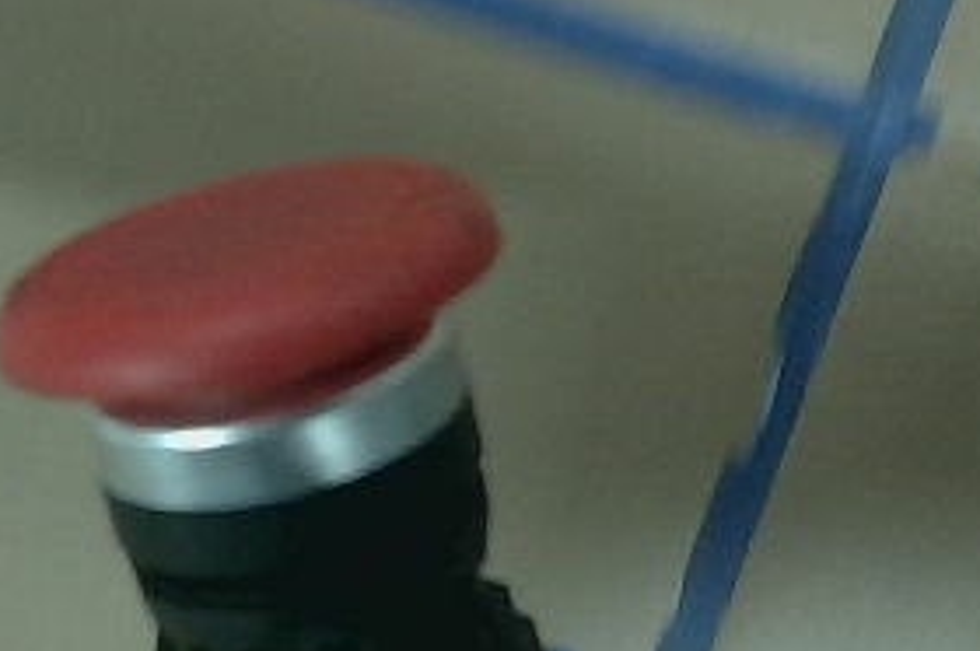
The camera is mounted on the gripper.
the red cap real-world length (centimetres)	5
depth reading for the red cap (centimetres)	13
